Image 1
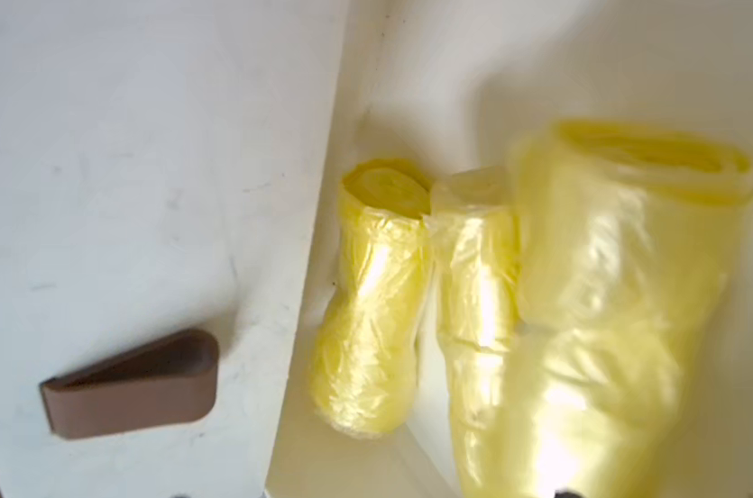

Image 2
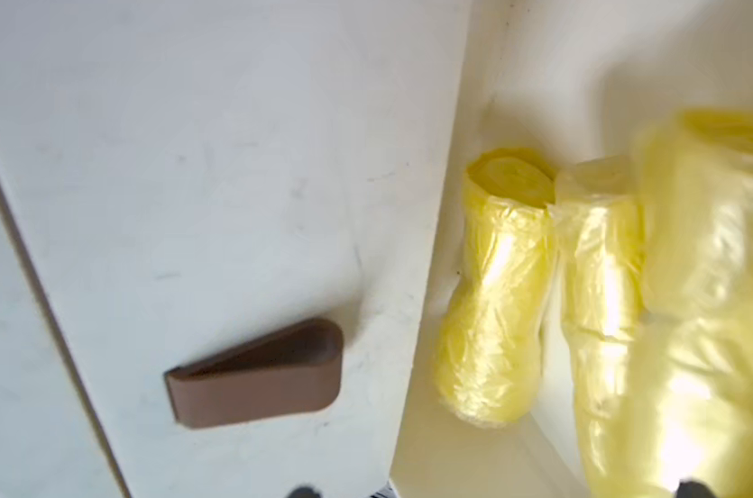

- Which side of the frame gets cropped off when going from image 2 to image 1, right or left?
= left
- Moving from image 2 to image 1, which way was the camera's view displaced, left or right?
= right
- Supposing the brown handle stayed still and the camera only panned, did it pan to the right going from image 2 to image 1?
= yes
